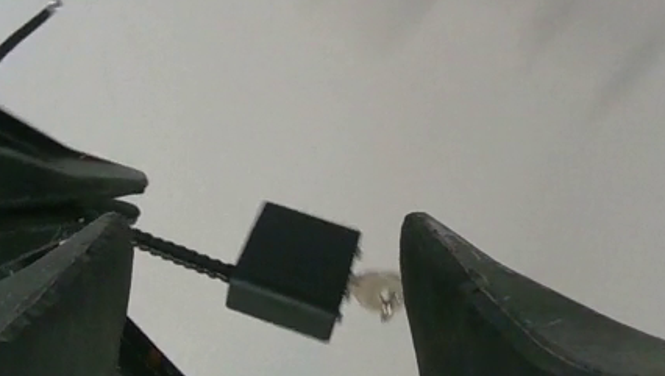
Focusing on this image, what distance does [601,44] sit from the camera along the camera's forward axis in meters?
0.303

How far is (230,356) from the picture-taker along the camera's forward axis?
347 mm

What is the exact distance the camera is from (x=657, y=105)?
11.70 inches

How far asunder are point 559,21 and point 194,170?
19.3 cm

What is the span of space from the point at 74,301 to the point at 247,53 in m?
0.258

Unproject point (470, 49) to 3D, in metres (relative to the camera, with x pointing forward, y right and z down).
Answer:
(0.317, 0.064, -0.065)

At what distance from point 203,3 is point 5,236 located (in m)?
0.209

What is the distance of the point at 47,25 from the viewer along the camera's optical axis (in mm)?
380

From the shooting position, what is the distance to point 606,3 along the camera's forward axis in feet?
0.992

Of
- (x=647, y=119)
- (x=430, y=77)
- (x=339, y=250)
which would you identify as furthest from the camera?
(x=430, y=77)

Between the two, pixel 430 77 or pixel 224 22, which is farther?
pixel 224 22

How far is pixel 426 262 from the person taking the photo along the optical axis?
0.411 feet

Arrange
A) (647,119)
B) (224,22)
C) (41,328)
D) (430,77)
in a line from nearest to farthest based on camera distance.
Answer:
(41,328), (647,119), (430,77), (224,22)

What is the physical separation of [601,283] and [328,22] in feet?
0.568

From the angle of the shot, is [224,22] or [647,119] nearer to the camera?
[647,119]

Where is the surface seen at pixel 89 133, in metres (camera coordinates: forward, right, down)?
(0.372, -0.139, -0.031)

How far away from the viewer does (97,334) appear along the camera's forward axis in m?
0.118

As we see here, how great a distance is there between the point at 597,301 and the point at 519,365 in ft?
0.792

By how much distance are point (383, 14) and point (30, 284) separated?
0.261m

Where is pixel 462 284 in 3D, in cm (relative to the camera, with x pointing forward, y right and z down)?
(10.3, 1.9, 1.4)

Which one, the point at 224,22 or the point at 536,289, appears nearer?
the point at 536,289

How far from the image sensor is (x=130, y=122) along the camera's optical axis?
14.37 inches

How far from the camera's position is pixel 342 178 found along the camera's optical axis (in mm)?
333
